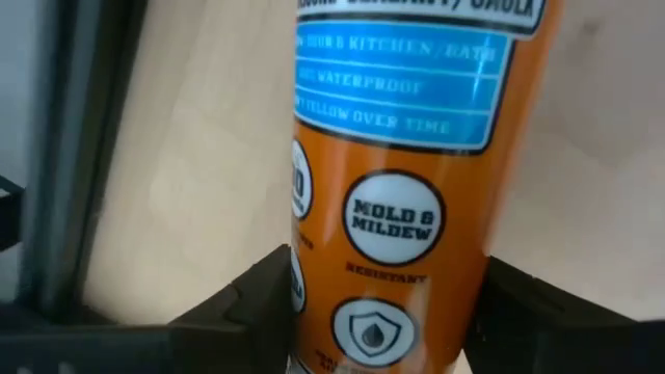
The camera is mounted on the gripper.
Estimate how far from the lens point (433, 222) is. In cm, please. Its depth is about 6.0 cm.
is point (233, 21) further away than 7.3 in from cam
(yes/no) no
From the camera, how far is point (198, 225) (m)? It's about 0.148 m away.
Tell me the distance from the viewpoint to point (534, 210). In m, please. 0.114 m from the camera.
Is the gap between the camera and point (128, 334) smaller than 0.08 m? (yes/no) yes
